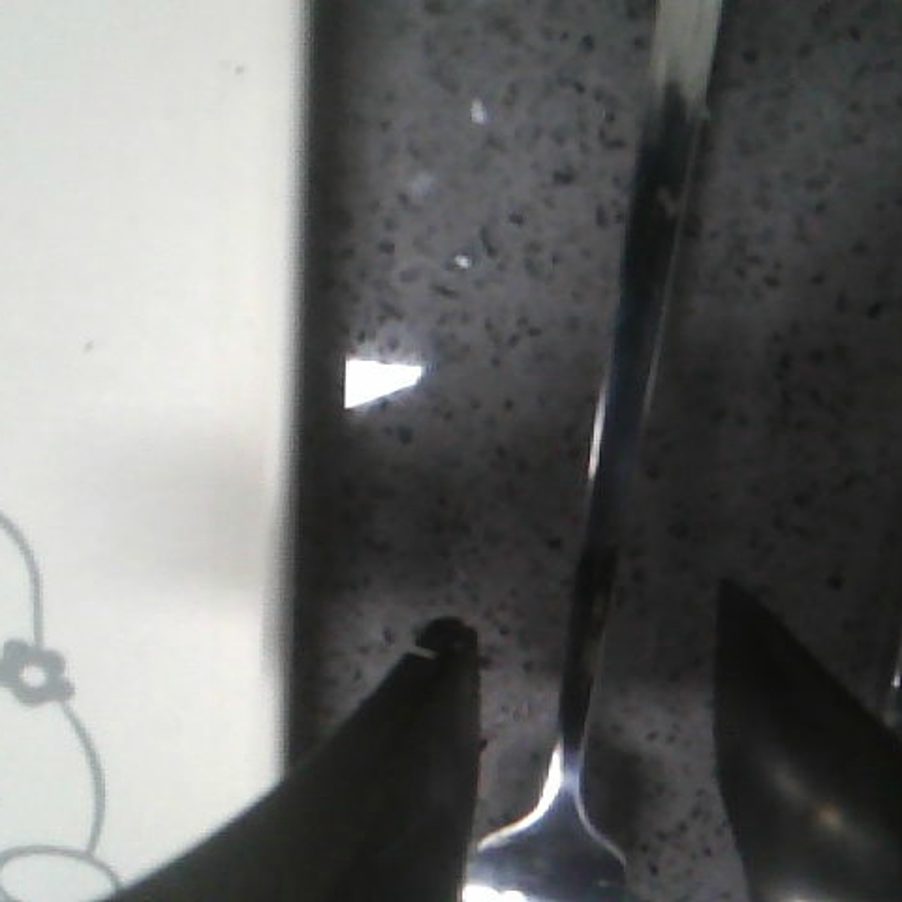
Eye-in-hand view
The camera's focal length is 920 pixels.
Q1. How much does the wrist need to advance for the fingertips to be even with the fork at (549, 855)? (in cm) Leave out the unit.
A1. 1.9

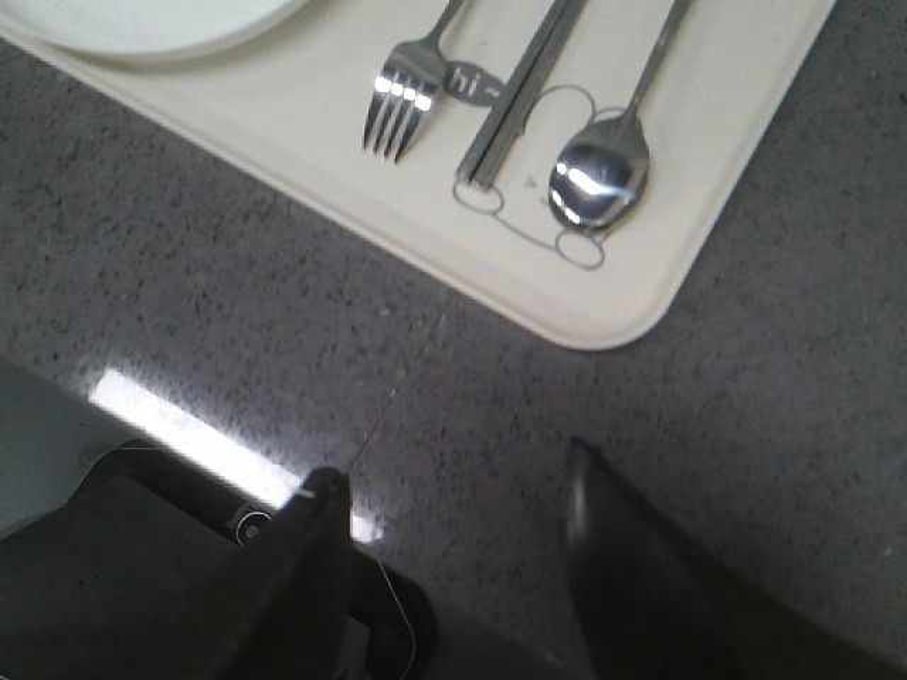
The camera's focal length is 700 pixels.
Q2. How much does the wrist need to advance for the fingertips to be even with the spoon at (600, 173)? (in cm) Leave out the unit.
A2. 18.4

